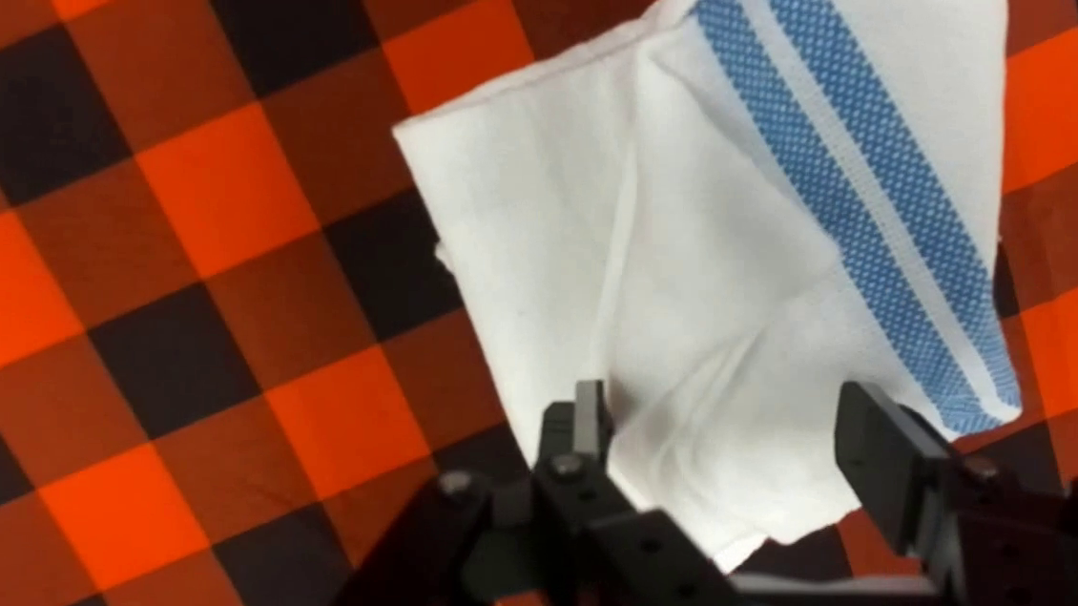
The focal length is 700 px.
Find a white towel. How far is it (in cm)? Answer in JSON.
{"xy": [708, 189], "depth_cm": 16.2}
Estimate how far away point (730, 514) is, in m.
0.18
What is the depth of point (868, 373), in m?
0.17
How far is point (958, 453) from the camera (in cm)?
13.2
